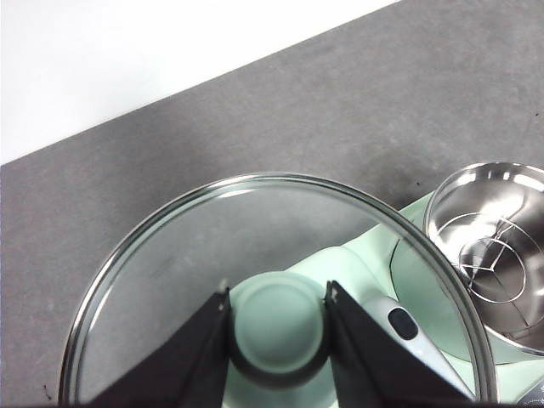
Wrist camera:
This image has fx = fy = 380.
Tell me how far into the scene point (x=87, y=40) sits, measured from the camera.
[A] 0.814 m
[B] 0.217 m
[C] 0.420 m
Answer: [C]
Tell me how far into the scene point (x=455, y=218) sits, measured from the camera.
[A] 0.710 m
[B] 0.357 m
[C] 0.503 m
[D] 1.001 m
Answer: [B]
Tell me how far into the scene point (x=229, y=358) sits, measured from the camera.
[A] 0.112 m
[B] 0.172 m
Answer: [A]
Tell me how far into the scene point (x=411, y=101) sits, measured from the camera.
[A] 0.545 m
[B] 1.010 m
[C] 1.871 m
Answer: [A]
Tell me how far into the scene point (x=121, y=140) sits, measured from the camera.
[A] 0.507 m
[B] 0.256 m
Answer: [A]
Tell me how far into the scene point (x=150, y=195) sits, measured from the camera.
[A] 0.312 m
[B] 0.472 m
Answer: [B]
